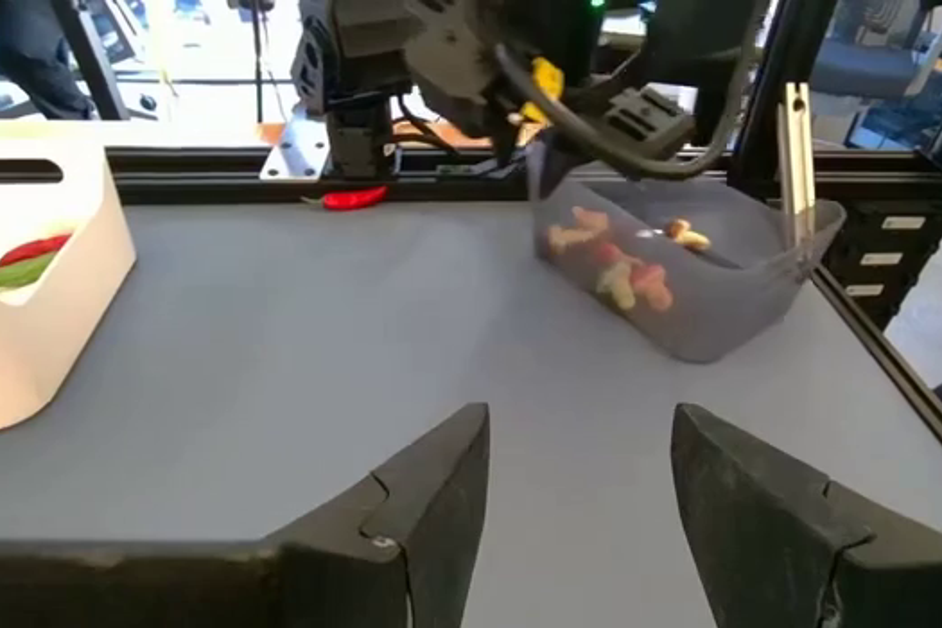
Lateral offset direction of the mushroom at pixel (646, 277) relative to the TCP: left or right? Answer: Right
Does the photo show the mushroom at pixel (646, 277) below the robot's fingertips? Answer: No
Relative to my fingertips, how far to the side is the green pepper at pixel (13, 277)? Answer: 13.7 in to the left
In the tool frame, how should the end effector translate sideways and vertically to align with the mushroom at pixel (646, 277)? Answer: 2.4 in to the right; 1.5 in down
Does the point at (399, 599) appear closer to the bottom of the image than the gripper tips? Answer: Yes
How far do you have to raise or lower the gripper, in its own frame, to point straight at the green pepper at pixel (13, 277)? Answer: 1.6 in down
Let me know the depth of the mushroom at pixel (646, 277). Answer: 14.5 in
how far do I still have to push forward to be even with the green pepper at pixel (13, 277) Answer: 10.4 in
